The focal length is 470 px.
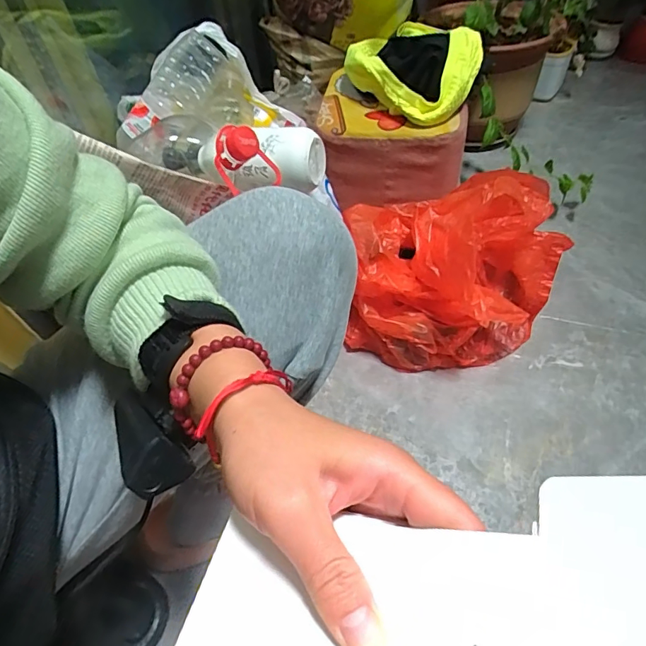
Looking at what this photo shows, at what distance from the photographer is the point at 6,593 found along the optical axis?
0.842ft

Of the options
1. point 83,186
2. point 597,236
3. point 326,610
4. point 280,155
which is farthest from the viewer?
point 597,236

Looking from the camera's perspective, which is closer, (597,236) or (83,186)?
(83,186)

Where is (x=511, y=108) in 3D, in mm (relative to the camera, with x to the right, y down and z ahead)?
(460, -524, 1140)

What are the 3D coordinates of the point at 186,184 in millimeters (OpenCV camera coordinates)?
(-129, -131, 441)

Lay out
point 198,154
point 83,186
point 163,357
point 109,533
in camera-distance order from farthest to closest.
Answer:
1. point 198,154
2. point 109,533
3. point 83,186
4. point 163,357

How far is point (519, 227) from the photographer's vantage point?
0.660m

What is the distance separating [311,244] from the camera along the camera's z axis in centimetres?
34.4

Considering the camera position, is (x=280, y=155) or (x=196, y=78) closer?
(x=280, y=155)

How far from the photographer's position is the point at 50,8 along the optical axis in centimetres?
62.4

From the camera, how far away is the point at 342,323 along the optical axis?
40.2 centimetres

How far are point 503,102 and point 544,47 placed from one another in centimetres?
14.3

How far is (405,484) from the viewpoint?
167 mm

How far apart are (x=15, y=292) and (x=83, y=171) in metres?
0.084

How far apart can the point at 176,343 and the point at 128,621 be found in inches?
17.26

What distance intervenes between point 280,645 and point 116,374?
0.249 meters

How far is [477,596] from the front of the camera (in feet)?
0.450

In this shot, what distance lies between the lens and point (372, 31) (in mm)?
899

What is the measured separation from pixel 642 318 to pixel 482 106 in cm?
50.5

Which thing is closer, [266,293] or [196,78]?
[266,293]

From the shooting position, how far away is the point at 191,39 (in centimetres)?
58.9

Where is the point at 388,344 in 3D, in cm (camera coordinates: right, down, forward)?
(10.1, 3.3, 72.2)

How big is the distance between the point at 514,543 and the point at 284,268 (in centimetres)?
24.2
